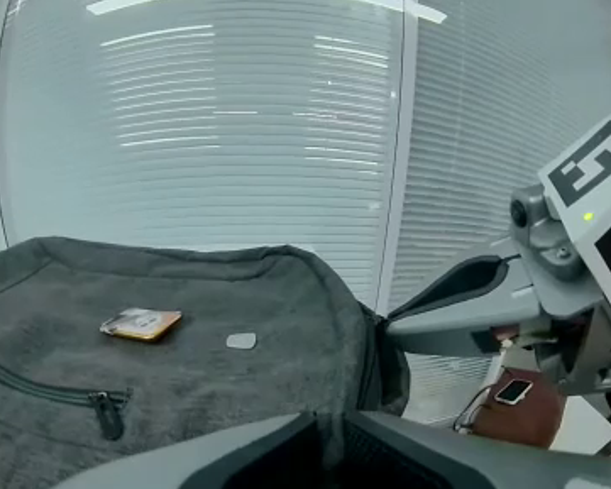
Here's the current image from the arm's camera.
(1) If I'm looking through this camera, how far away is the spot at pixel <315, 63>? Tell me briefly.
Solution: About 537 mm.
(2) Okay, the spot at pixel <163, 164> versus the spot at pixel <286, 405>: which one's closer to the camera? Tell me briefly.
Solution: Going with the spot at pixel <286, 405>.
(3) So how much further back is the spot at pixel <244, 154> than the spot at pixel <418, 339>, then? Answer in a sentence.
Solution: That's about 431 mm.
(4) Quick one: depth of the spot at pixel <269, 317>? Tell me briefly.
Solution: Approximately 212 mm.
